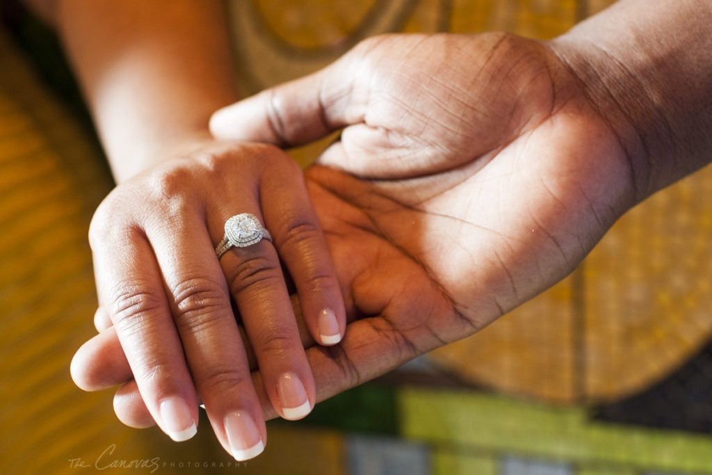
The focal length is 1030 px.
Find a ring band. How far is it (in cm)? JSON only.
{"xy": [241, 233], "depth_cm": 35.6}
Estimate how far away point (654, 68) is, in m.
0.371
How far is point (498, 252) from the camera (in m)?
0.362
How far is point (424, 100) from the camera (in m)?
0.374
